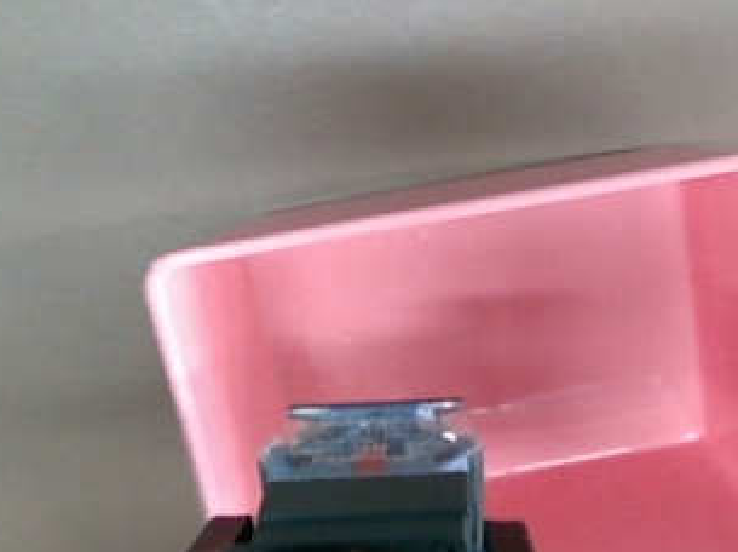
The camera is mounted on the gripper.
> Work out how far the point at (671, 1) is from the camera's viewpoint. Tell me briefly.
It's 25.7 cm away.
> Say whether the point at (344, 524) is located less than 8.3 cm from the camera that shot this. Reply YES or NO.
NO.
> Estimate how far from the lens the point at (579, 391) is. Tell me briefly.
The point at (579, 391) sits about 28.6 cm away.
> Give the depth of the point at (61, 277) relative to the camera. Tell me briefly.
28.0 cm, roughly.
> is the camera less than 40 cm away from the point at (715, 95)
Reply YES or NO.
YES.
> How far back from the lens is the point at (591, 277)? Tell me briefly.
The point at (591, 277) sits about 27.7 cm away.
